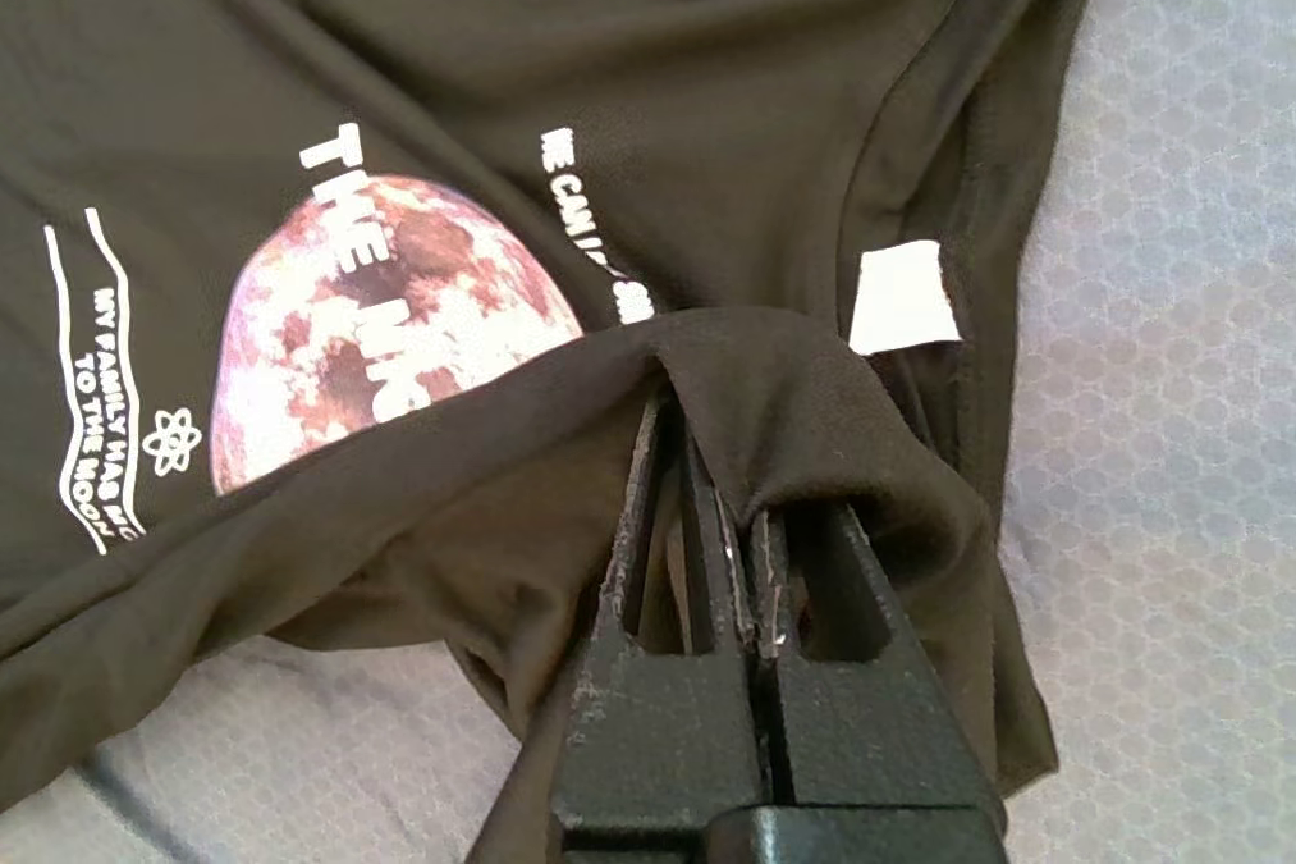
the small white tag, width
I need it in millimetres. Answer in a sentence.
For the small white tag, the width is 22 mm.

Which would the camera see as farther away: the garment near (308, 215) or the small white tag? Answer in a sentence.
Between the garment near (308, 215) and the small white tag, the greater distance from the camera belongs to the garment.

